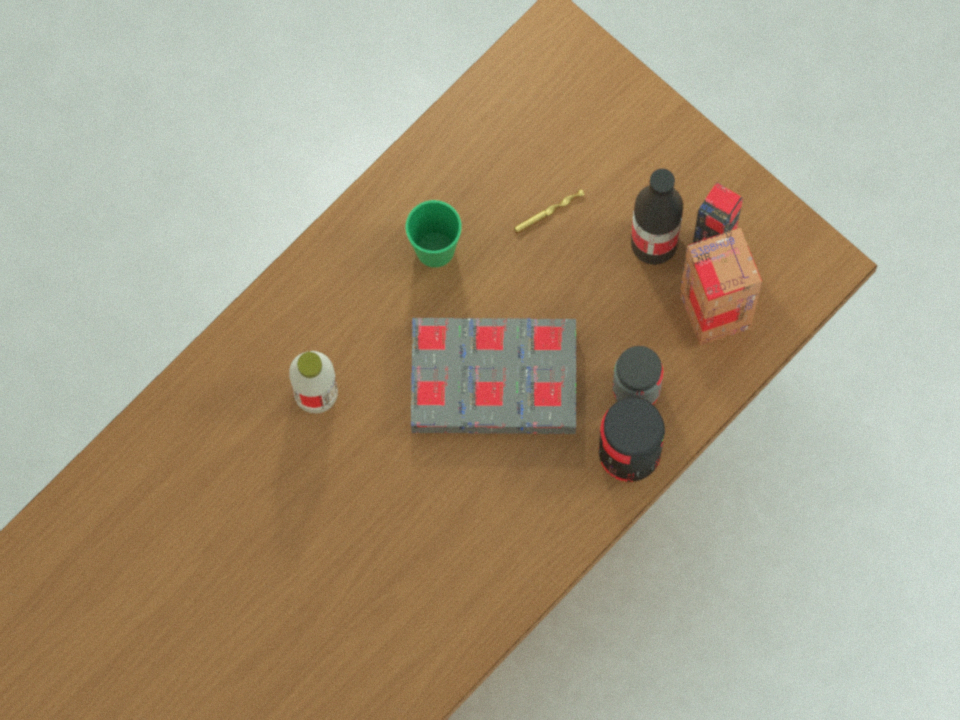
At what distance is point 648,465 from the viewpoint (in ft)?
12.62

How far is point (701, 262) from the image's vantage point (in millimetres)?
3787

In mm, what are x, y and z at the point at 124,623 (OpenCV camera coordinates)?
(-435, 322, 3864)

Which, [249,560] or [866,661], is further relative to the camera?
[866,661]

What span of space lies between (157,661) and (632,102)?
935 millimetres

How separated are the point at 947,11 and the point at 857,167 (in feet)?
0.94

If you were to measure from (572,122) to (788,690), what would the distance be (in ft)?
3.05

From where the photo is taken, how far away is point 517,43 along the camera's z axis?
407.7cm

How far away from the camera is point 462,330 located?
12.902ft

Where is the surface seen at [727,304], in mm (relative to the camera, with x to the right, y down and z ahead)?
(300, -67, 3823)

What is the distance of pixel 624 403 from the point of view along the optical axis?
3.80 m

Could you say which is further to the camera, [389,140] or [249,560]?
[389,140]

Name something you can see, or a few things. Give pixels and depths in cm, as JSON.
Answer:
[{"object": "cup", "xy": [434, 232], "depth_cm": 400.0}, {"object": "book", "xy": [493, 376], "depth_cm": 391.5}]

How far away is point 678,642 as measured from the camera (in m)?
4.48

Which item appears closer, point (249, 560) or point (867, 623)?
point (249, 560)

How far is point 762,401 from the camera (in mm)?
4580

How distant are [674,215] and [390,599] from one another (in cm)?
58.4

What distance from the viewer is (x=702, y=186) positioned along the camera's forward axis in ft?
13.18
